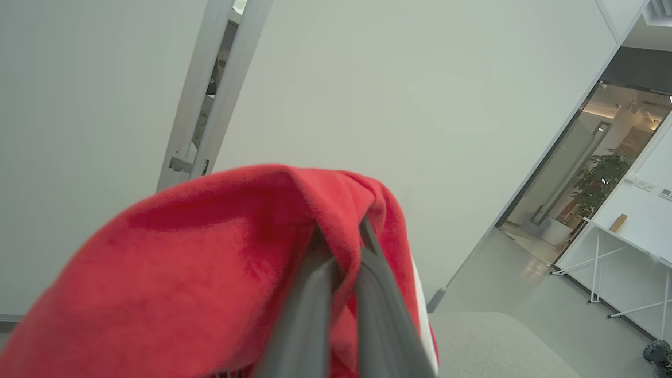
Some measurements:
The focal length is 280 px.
[request] From this vantage point, how far off is the surface at [135, 38]? Answer in centimeters. Tell me briefly.
[reply] I'd say 44.5 cm.
[request] If you stretched a string from the surface at [37, 260] straight to the surface at [582, 310], how long would it be? Answer in centimeters. Tell me briefly.
[reply] About 321.7 cm apart.
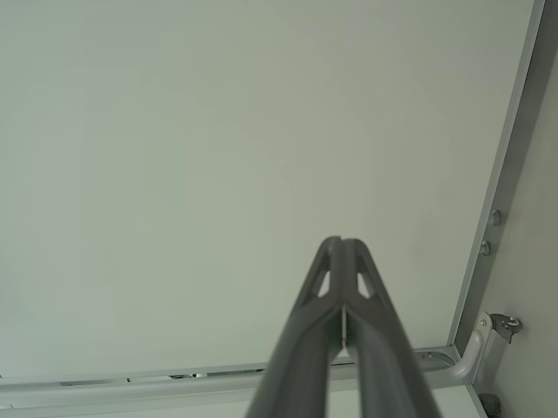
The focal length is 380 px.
[request] From this vantage point, how far off is the surface at [193, 12]? Answer in centimeters. Tell me briefly.
[reply] I'd say 66.5 cm.
[request] If you stretched a string from the surface at [206, 227] straight to the surface at [539, 413], how long would it be? Answer in centimeters. Tell me briefly.
[reply] About 84.0 cm apart.
